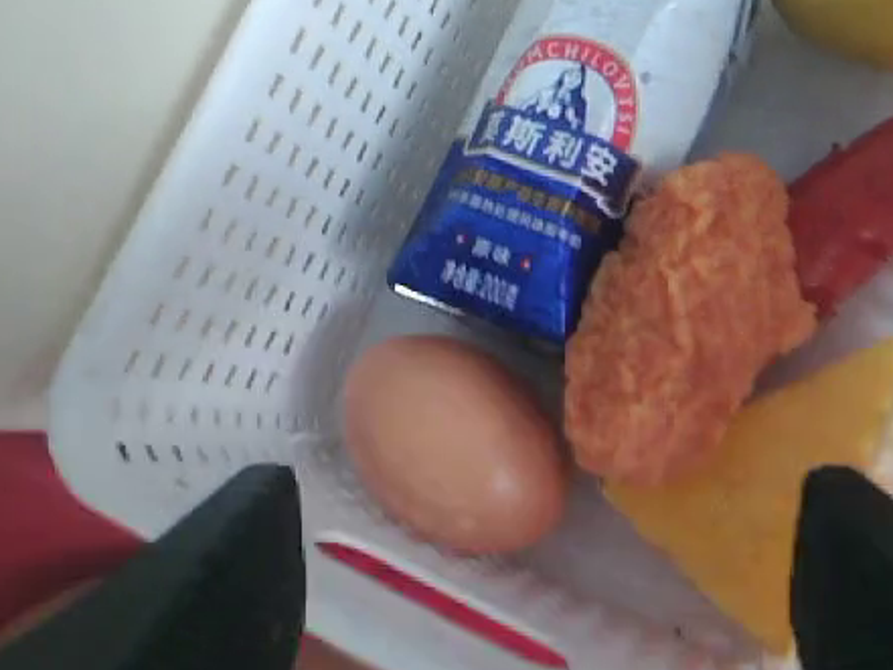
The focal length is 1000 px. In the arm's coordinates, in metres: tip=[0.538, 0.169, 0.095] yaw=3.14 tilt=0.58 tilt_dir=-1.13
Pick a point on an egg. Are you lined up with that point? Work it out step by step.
Egg: pixel (456, 450)
Going straight down, the gripper lands at: (652, 495)
Error right in the image ≈ -0.042 m
Error up in the image ≈ 0.008 m
Image right, in the arm's axes = (cos(yaw), sin(yaw)) = (cos(3.14), sin(3.14)) = (-1.000, 0.002)
Image up, in the arm's axes = (-sin(yaw), cos(yaw)) = (-0.002, -1.000)
Move = error right × image right + error up × image up = -0.042 × (-1.000, 0.002) + 0.008 × (-0.002, -1.000) = (0.042, -0.008) m
Target = tip + move = (0.538, 0.169) + (0.042, -0.008) = (0.580, 0.161) m
Length of the move = √(0.042² + (-0.008)²) = 0.043 m
Lined up (within 0.02 m)? 0.043 ≥ 0.02, so no
